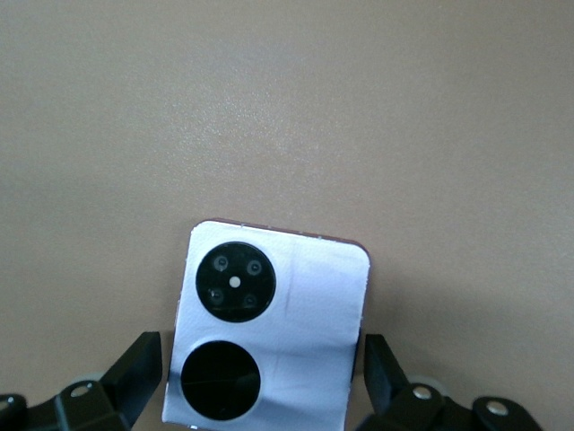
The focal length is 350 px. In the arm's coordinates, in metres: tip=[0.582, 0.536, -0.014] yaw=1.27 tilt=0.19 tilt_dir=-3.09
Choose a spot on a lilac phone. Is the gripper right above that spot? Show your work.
Lilac phone: pixel (287, 296)
Going straight down, the gripper lands at: (266, 343)
Error right in the picture ≈ 0.012 m
Error up in the picture ≈ 0.026 m
Picture right, in the arm's axes = (cos(yaw), sin(yaw)) = (cos(1.27), sin(1.27)) = (0.296, 0.955)
Picture up, in the arm's axes = (-sin(yaw), cos(yaw)) = (-0.955, 0.296)
Move = error right × picture right + error up × picture up = 0.012 × (0.296, 0.955) + 0.026 × (-0.955, 0.296) = (-0.021, 0.019) m
New position = tip + move = (0.582, 0.536) + (-0.021, 0.019) = (0.561, 0.555) m
Distance to move = √((-0.021)² + 0.019²) = 0.028 m
Lined up (within 0.02 m)? 0.028 ≥ 0.02, so no
